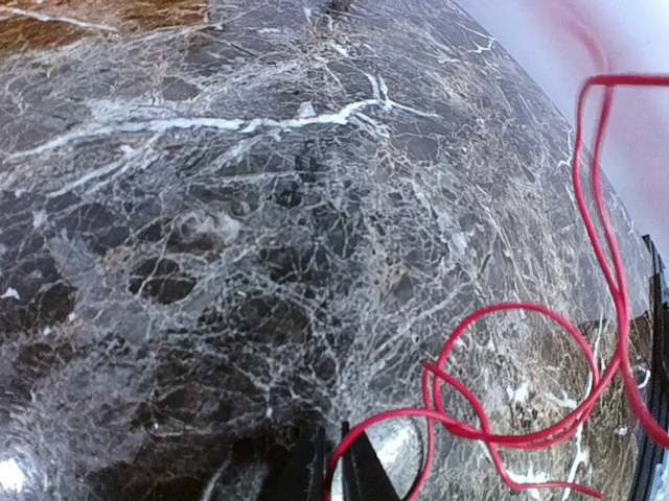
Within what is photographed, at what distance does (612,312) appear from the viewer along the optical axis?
23.1cm

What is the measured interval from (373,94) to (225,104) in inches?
3.59

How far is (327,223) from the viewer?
135 millimetres

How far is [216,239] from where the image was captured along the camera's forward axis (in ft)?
0.368

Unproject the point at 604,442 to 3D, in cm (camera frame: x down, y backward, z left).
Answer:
(12.4, -16.1, -18.2)

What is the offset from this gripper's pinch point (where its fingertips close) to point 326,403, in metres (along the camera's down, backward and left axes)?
(-0.007, -0.012, 0.002)

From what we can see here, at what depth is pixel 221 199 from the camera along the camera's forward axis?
0.391ft

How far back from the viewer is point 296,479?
0.217 feet

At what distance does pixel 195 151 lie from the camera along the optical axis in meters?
0.122

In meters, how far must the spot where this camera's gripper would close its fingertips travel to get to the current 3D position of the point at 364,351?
0.035

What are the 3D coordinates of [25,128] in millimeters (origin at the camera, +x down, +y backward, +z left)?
(-45, -94, 110)

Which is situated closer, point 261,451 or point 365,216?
point 261,451

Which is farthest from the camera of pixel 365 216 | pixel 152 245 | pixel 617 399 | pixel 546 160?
pixel 546 160

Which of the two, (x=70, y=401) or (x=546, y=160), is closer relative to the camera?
(x=70, y=401)

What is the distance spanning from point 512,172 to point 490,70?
0.175m

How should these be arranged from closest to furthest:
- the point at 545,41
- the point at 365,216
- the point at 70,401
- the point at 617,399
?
the point at 70,401, the point at 365,216, the point at 617,399, the point at 545,41

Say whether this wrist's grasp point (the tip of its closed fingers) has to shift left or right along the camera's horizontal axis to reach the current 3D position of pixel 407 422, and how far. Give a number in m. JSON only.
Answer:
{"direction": "right", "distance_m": 0.026}

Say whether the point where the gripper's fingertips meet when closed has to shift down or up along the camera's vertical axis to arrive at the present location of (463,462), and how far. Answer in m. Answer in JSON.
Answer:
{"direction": "down", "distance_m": 0.027}

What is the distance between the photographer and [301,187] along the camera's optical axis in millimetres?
137

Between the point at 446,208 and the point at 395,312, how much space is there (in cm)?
7.0

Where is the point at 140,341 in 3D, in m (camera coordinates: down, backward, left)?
(0.025, -0.088, 0.051)

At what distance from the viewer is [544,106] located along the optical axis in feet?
1.235

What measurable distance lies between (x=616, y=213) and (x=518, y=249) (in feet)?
1.008

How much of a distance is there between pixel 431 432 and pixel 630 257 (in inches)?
15.30

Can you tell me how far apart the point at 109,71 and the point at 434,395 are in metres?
0.185

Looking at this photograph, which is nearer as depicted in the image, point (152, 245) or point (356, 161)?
point (152, 245)

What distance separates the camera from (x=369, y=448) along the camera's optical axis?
0.257 feet
